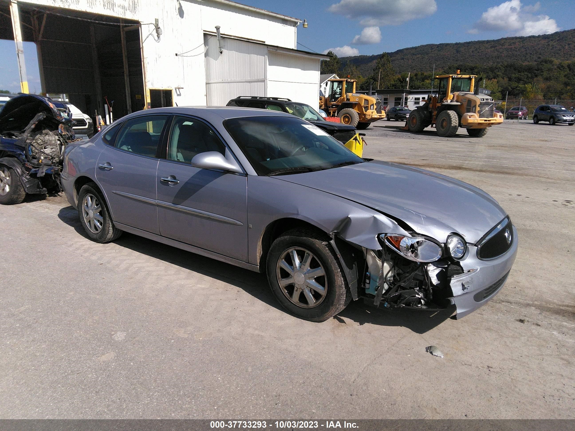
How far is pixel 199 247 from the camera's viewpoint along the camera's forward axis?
3.97 metres

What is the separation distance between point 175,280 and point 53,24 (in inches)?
987

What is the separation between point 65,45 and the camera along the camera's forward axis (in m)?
24.4

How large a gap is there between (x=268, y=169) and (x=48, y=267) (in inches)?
108

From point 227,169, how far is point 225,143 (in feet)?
1.12

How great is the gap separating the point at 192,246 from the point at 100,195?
162 cm

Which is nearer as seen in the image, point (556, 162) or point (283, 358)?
point (283, 358)

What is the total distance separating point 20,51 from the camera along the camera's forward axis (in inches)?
546

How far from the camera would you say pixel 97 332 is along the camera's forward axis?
10.5 ft

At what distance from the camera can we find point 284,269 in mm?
3396

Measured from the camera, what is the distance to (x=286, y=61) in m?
19.8

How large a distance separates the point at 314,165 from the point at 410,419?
2253mm

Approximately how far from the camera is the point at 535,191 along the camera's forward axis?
27.6 feet

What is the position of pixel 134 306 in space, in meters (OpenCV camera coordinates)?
(-1.33, 0.79, 3.60)

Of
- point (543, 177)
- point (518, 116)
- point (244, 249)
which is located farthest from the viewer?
point (518, 116)

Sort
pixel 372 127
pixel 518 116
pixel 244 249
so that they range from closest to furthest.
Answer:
pixel 244 249 → pixel 372 127 → pixel 518 116

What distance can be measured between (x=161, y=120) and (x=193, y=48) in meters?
17.0

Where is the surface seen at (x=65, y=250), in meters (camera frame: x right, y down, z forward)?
(-2.65, 0.42, 4.96)

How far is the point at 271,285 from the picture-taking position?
352 cm

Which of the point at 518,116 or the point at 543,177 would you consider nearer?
the point at 543,177

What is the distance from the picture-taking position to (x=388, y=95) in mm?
62688

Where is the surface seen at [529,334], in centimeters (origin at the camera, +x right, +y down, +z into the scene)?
(187, 91, 320)

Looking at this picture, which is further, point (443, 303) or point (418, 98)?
point (418, 98)
